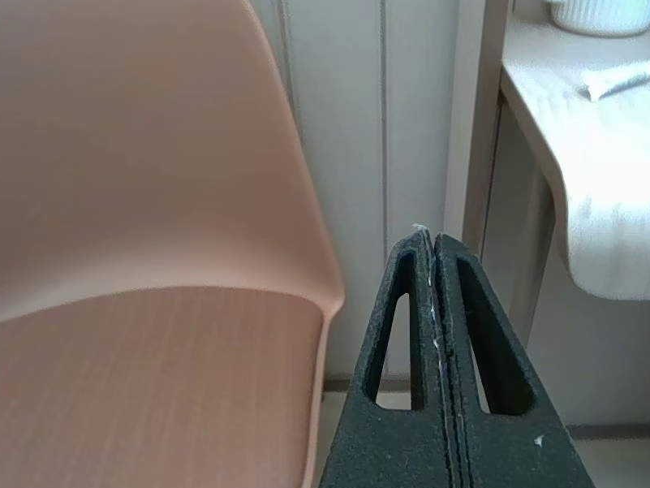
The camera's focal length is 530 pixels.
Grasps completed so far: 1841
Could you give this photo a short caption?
Black gripper between a chair and table
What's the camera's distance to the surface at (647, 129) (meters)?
0.312 m
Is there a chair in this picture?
Yes, there is.
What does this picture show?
A black gripper with closed, slotted fingers points toward a pale panelled wall, with a pinkish-tan chair on the left and a light table edge holding a ribbed white container and a small white item on the right.
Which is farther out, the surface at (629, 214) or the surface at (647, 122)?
the surface at (647, 122)
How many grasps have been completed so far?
So far, 1841 grasps have been completed.
